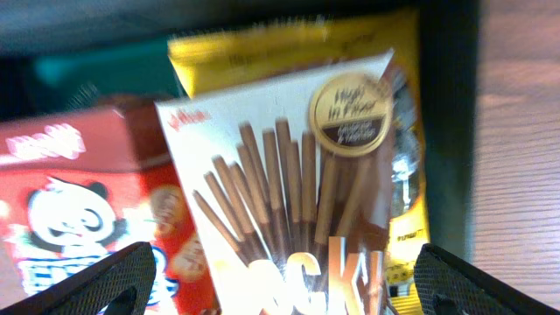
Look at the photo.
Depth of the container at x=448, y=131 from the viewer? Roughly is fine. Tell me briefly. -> The container at x=448, y=131 is at a depth of 116 millimetres.
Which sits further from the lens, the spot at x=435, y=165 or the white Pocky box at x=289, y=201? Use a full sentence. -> Of the pair the white Pocky box at x=289, y=201 and the spot at x=435, y=165, the one farther out is the spot at x=435, y=165.
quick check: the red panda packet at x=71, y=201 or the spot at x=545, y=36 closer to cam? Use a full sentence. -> Between the spot at x=545, y=36 and the red panda packet at x=71, y=201, the nearer to the camera turns out to be the red panda packet at x=71, y=201.
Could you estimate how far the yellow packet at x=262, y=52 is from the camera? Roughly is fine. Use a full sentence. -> The image puts the yellow packet at x=262, y=52 at a depth of 114 millimetres.
